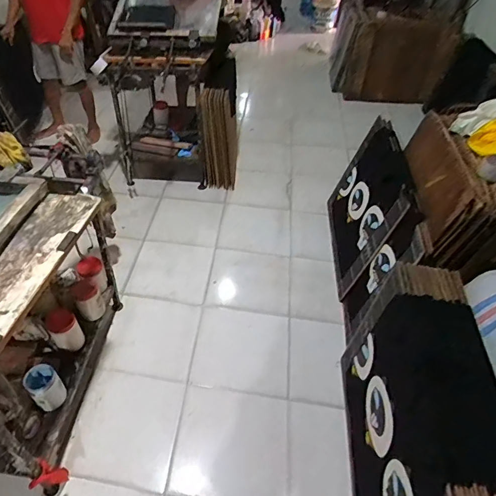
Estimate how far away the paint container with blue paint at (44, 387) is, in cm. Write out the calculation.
Edge pixels: (31, 367), (59, 407)
Physical size ≈ 16.3 cm
Size in pixels = √((59 − 31)² + (407 − 367)²) = 49 px
Focal length ≈ 400 px
Depth = focal length × physical size / size in pixels = 400 × 16.3 / 49 = 133.1 cm
